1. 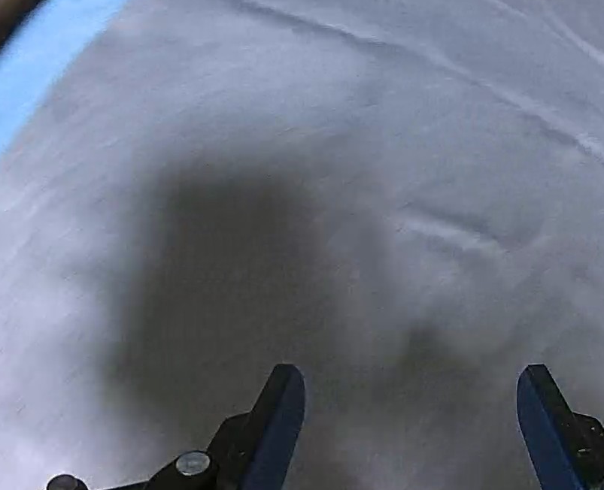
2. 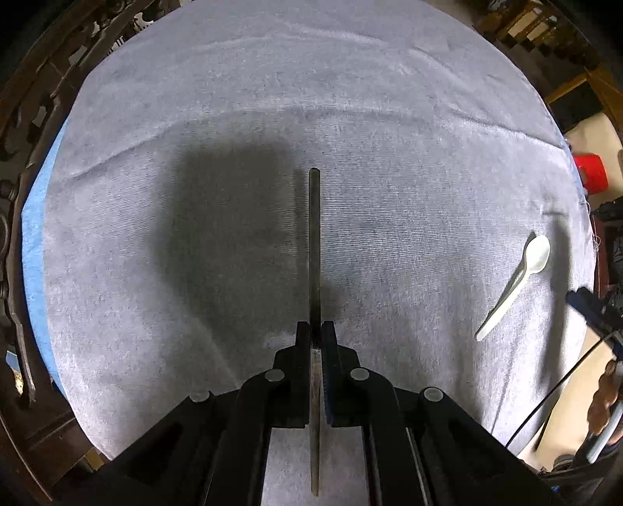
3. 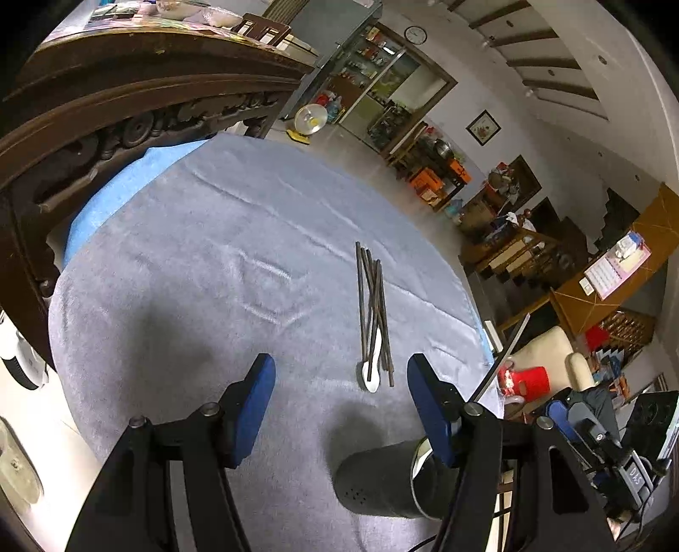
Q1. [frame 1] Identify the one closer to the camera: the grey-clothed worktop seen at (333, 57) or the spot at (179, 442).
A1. the spot at (179, 442)

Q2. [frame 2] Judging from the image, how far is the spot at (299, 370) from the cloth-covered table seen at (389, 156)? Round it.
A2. around 7 inches

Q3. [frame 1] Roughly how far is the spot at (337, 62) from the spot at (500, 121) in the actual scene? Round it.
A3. around 4 inches

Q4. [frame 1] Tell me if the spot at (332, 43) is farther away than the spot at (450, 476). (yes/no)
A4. yes

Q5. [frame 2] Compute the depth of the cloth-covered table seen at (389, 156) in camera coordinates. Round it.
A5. around 7 inches

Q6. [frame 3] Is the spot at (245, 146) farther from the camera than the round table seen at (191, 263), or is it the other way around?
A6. the spot at (245, 146)

